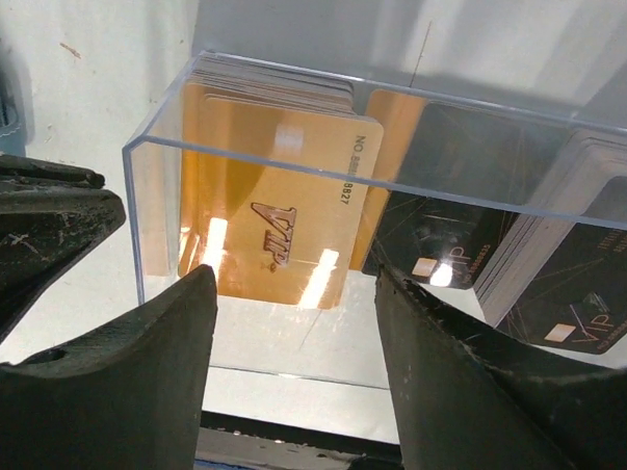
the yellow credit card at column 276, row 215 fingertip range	2 cm
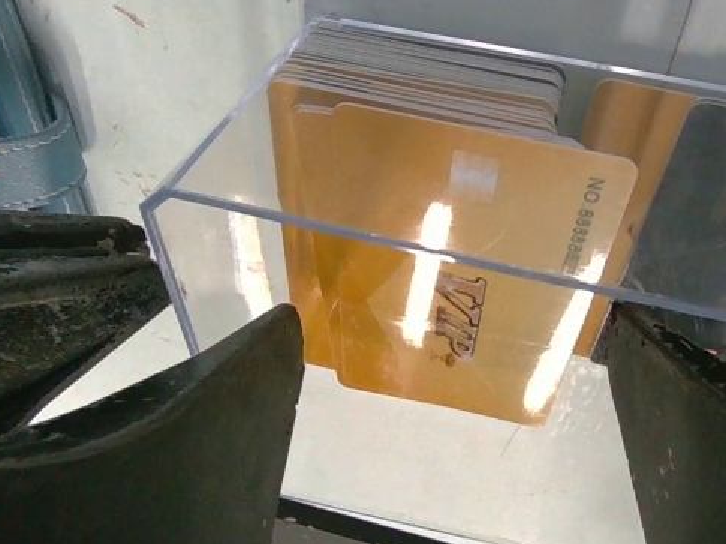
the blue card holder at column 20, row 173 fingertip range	11 cm
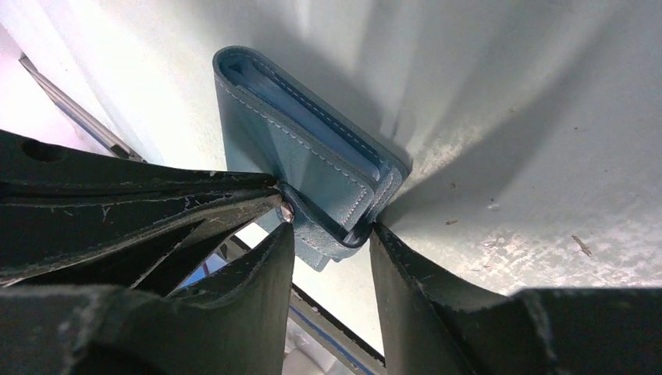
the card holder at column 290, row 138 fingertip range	5 cm
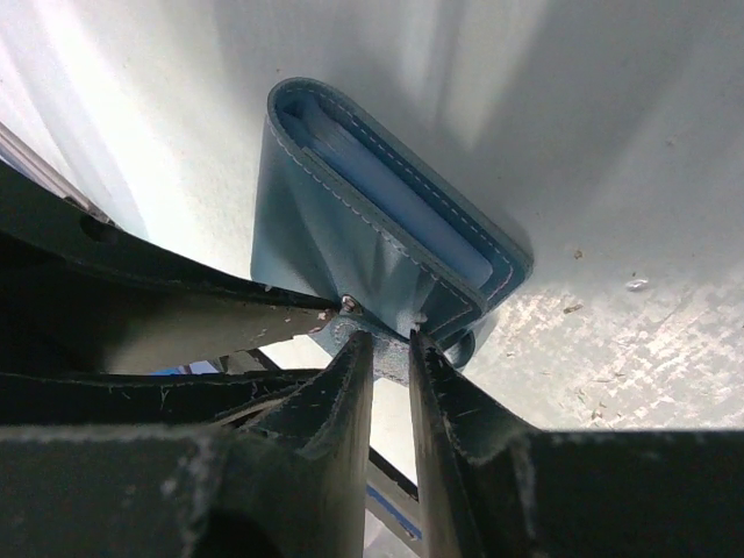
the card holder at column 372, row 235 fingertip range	4 cm
